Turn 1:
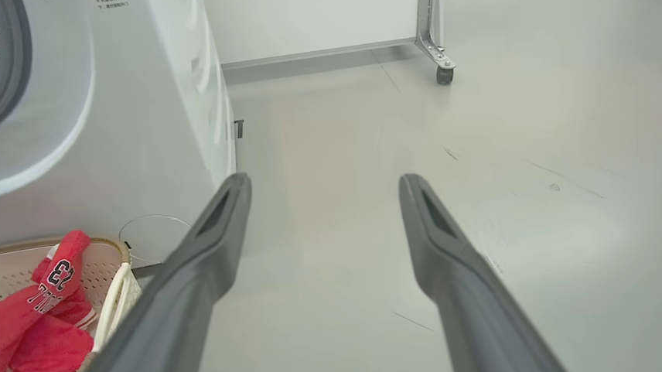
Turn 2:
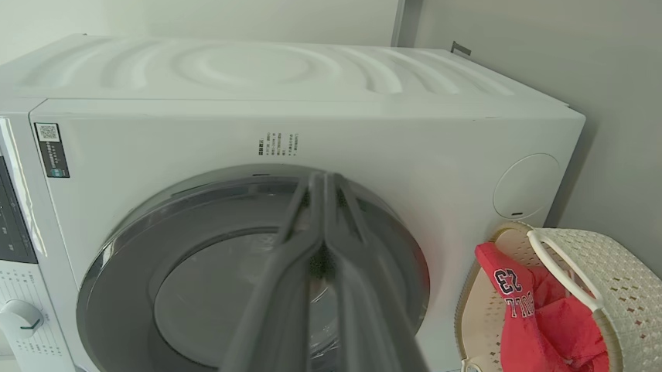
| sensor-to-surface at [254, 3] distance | 799 millimetres. |
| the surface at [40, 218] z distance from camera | 337 millimetres. |
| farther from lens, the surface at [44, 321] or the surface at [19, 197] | The surface at [44, 321]. |
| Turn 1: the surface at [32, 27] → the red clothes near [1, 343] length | 333 millimetres. |
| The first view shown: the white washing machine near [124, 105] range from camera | 393 millimetres. |
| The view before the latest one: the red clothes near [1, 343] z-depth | 389 millimetres. |
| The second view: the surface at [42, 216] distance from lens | 336 millimetres. |
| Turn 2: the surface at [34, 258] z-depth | 362 millimetres. |
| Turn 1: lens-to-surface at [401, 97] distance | 966 millimetres. |
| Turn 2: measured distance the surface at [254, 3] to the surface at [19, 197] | 638 millimetres. |
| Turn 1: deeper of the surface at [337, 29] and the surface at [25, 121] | The surface at [337, 29]. |
